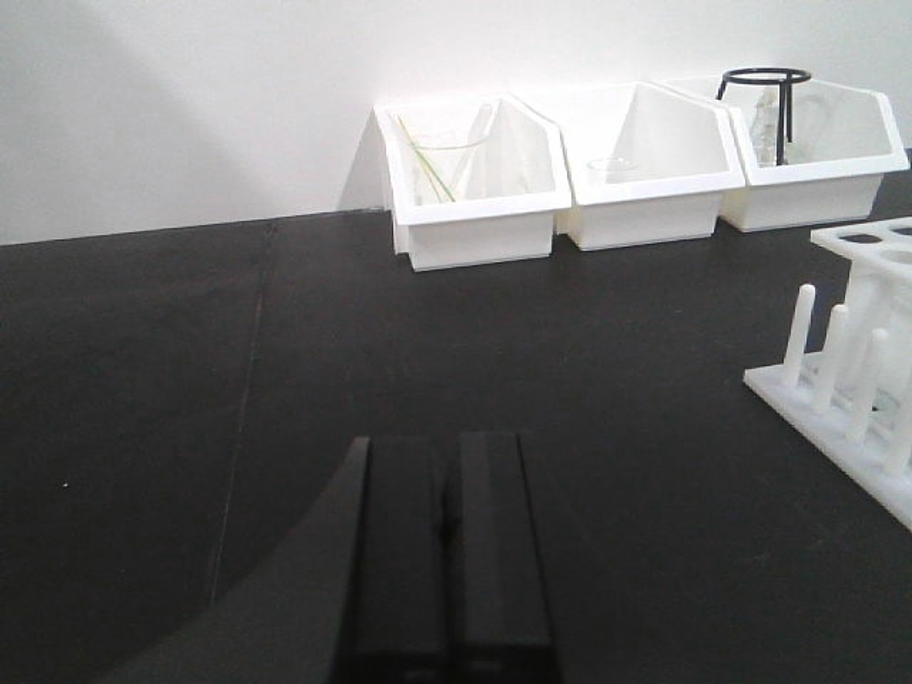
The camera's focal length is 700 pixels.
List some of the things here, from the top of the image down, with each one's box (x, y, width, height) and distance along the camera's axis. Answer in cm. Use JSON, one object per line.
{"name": "black wire stand", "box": [715, 67, 97, 98], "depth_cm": 73.8}
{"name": "white storage bin", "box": [663, 76, 246, 155], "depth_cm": 70.5}
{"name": "white storage bin", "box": [517, 83, 227, 166], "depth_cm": 77.5}
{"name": "clear plastic bottle", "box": [750, 86, 28, 81], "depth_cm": 71.5}
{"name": "white storage bin", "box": [375, 95, 196, 176], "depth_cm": 79.5}
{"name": "clear plastic cup", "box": [412, 131, 75, 73], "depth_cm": 76.7}
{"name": "clear plastic cup", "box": [587, 157, 50, 28], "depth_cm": 83.1}

